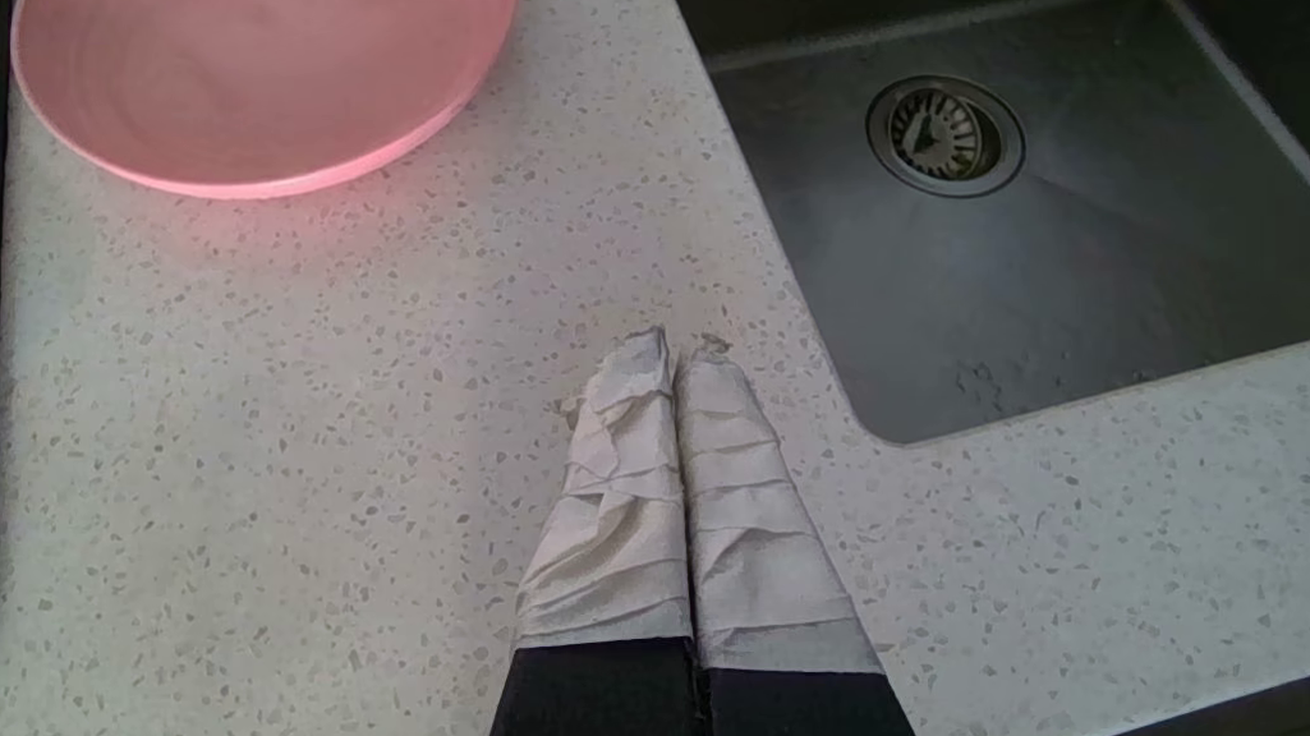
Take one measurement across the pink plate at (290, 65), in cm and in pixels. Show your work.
True span ≈ 18.7 cm
Edge pixels: (14, 65), (492, 65)
Span in the image = 492 - 14 = 478 px
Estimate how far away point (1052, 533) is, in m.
0.268
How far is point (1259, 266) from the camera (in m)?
0.559
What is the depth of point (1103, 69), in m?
0.647
